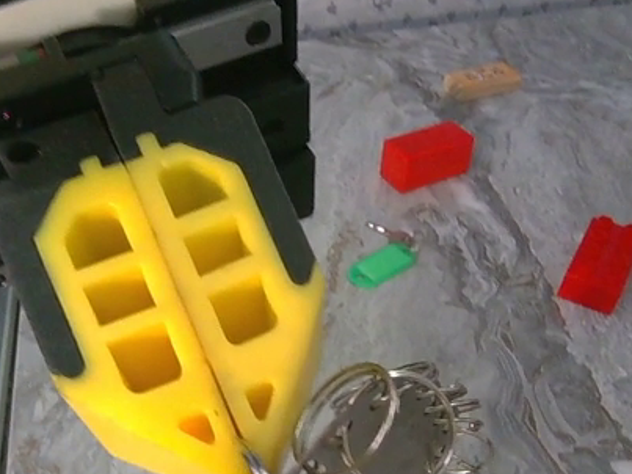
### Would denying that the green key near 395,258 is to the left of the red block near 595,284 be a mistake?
yes

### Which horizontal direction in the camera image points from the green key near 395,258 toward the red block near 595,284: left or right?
right

